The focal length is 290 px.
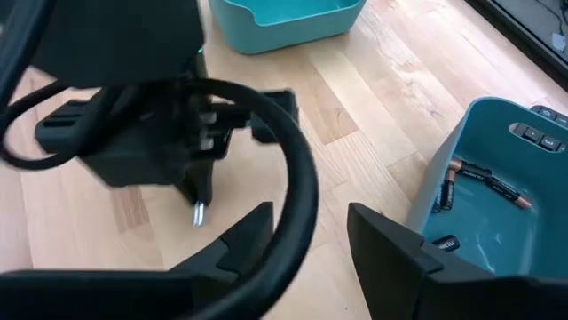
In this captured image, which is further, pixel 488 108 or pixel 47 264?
pixel 488 108

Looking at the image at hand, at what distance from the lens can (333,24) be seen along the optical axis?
14.54 inches

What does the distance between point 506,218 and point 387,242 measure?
298 mm

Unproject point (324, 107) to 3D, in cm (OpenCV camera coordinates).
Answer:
(4.6, -6.3, 34.0)

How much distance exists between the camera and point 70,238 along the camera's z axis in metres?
0.249

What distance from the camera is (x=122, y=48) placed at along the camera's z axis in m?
0.102

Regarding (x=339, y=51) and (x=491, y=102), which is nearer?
(x=491, y=102)

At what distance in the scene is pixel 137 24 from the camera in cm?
10.0

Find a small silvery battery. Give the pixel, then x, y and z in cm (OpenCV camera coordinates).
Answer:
(200,213), at (-7.8, 4.8, 26.7)

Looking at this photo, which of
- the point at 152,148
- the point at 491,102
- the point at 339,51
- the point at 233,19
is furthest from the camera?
the point at 339,51

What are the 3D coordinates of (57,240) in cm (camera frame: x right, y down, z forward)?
(-19.7, 6.8, 24.8)

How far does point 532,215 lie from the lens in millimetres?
294

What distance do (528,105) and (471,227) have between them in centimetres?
20.9

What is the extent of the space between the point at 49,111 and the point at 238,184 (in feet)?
0.712

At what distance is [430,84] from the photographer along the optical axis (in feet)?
1.224

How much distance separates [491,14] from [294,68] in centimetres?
33.5

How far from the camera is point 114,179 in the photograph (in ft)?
0.520

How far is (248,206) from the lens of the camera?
0.277 m
